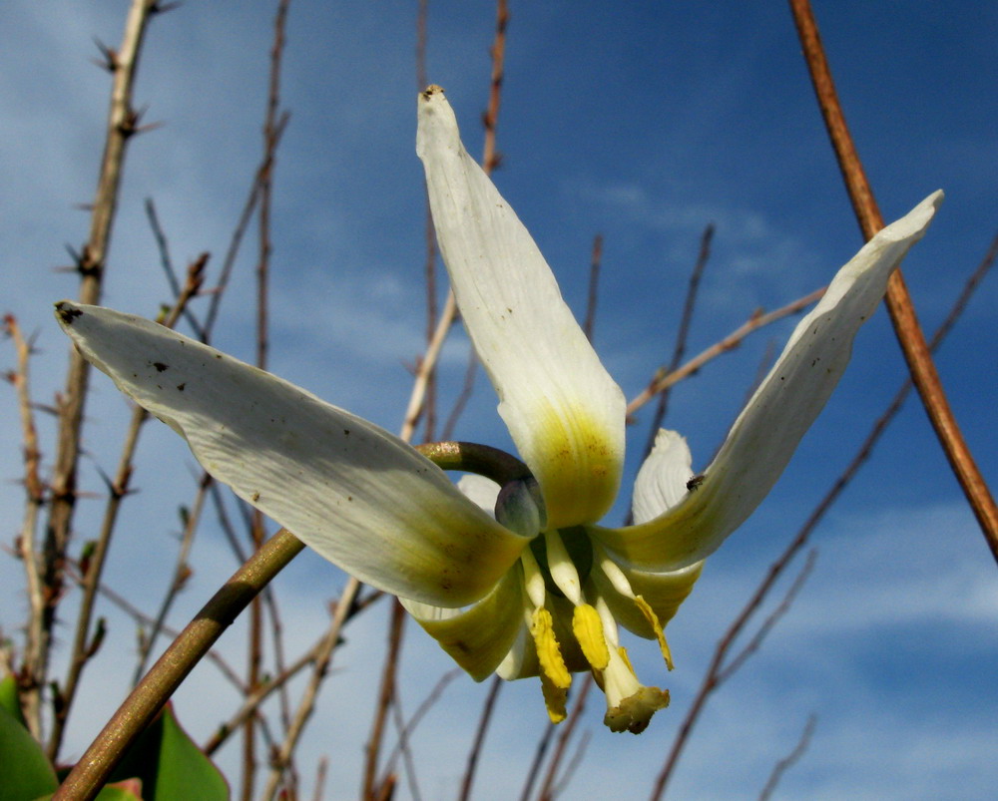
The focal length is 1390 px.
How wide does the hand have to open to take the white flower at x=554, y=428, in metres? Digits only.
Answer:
0.05
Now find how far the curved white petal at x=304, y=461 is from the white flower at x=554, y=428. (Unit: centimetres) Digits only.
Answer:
2
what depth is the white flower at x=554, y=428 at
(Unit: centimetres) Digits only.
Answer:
10
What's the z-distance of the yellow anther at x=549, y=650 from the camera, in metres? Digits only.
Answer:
0.10
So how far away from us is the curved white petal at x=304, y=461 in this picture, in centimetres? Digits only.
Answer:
9
